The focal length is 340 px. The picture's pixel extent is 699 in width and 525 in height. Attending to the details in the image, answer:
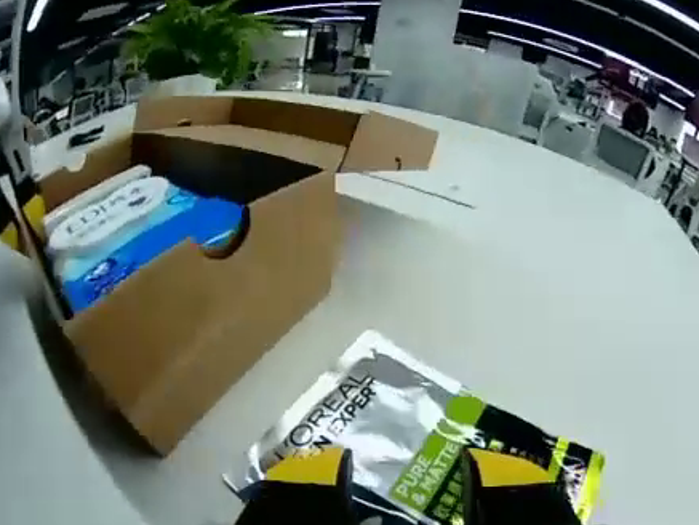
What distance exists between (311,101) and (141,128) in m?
0.718

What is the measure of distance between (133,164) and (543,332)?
44.5 centimetres

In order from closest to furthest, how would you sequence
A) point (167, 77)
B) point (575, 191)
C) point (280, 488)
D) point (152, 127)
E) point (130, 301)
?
point (280, 488) → point (130, 301) → point (152, 127) → point (575, 191) → point (167, 77)

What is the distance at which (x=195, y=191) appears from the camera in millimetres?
269

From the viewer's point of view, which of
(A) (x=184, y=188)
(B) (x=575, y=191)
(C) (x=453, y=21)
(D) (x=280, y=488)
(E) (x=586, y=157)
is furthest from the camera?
(C) (x=453, y=21)

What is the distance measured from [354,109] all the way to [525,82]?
53.5 cm

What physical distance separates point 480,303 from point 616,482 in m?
0.165

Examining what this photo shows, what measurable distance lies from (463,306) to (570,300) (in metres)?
0.111

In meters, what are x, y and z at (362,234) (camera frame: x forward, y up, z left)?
(0.312, 0.026, -0.012)

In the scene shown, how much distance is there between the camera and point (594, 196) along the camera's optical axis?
0.514m

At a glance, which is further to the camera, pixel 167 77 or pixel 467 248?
pixel 167 77

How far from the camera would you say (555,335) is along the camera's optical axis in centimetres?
21.5

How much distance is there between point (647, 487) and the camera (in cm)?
10.6

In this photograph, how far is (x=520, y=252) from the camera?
30.9 centimetres

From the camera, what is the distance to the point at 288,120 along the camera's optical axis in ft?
1.266

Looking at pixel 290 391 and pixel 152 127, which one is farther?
pixel 152 127

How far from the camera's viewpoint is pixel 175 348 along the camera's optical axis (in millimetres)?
126

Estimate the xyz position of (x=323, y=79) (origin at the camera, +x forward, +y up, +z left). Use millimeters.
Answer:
(4989, 3034, 504)

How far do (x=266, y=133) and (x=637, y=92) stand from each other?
11.340ft

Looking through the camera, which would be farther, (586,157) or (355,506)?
(586,157)

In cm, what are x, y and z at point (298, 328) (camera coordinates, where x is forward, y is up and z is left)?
(21.3, -4.2, 3.3)

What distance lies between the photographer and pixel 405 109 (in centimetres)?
92.5

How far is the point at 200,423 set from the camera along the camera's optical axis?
0.153m
